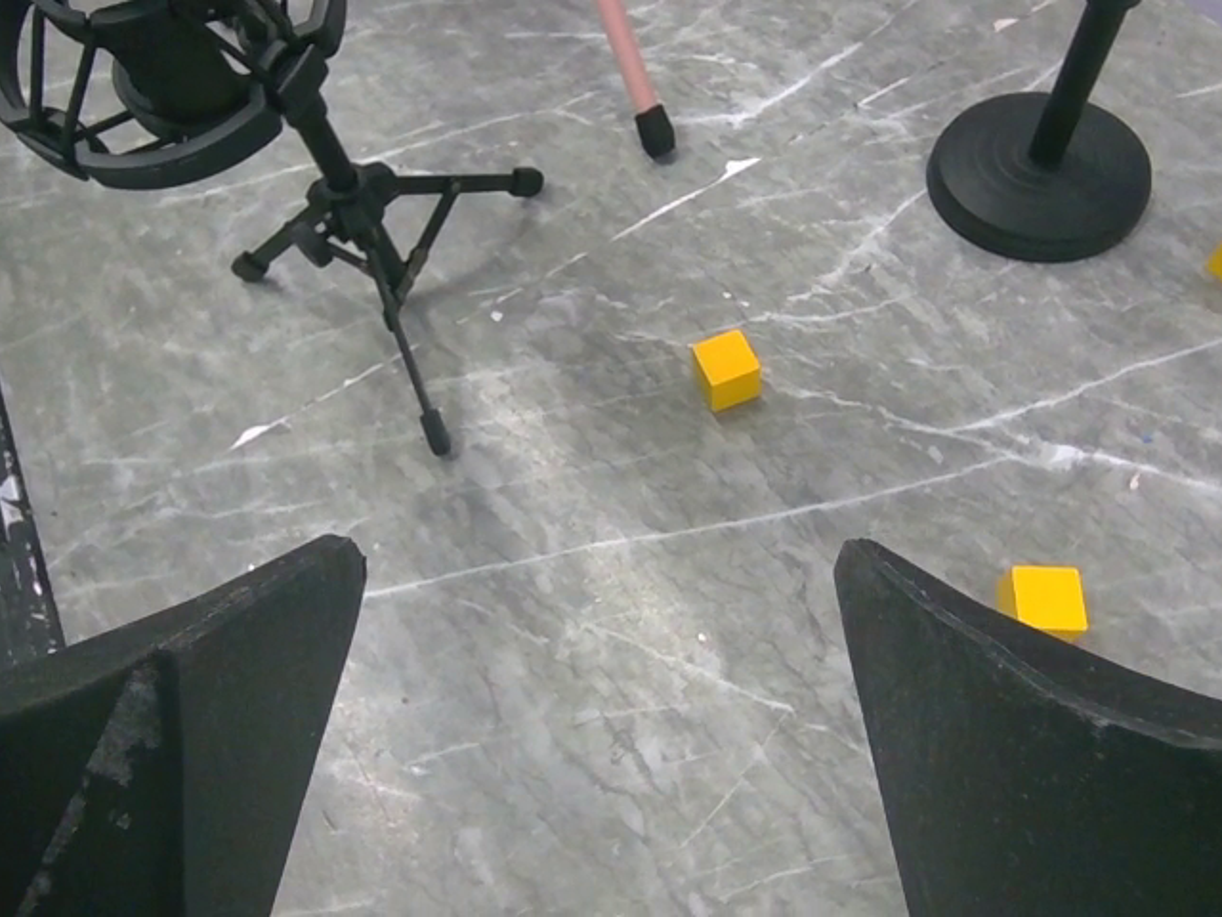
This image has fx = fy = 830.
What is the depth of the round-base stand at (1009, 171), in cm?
40.4
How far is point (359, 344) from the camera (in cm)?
44.3
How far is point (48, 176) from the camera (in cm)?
53.6
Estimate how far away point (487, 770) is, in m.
0.337
